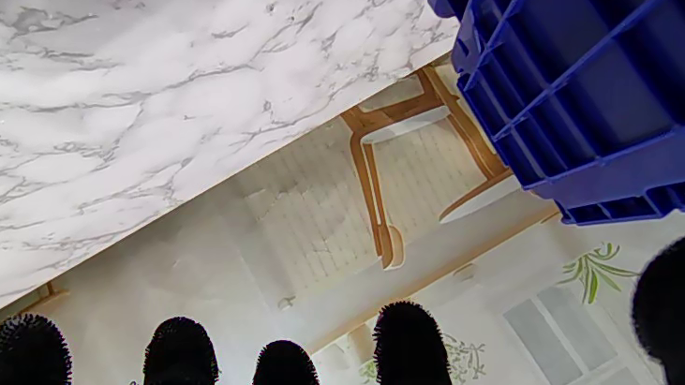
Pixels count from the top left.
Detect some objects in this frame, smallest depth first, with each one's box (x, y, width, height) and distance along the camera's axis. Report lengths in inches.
- green plant: [558, 243, 80, 61]; 22.9 in
- wooden chair: [341, 66, 172, 204]; 24.3 in

